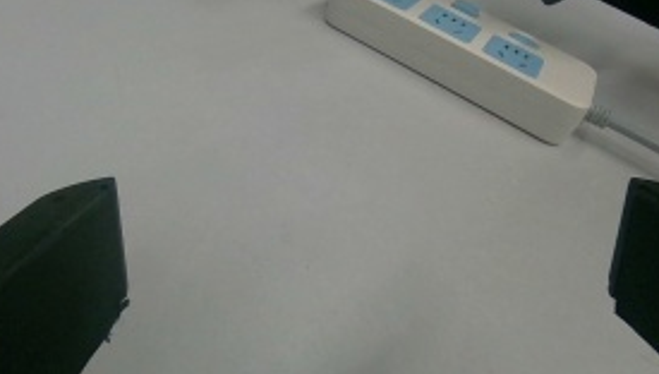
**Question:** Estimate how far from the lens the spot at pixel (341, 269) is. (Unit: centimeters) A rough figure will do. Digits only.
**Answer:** 20

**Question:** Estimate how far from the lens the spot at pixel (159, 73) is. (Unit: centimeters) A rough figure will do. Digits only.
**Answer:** 25

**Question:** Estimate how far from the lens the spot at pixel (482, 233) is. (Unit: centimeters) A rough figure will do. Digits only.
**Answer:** 23

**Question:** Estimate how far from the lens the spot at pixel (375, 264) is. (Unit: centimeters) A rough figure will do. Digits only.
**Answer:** 20

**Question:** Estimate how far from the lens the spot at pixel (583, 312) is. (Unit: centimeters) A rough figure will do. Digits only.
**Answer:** 22

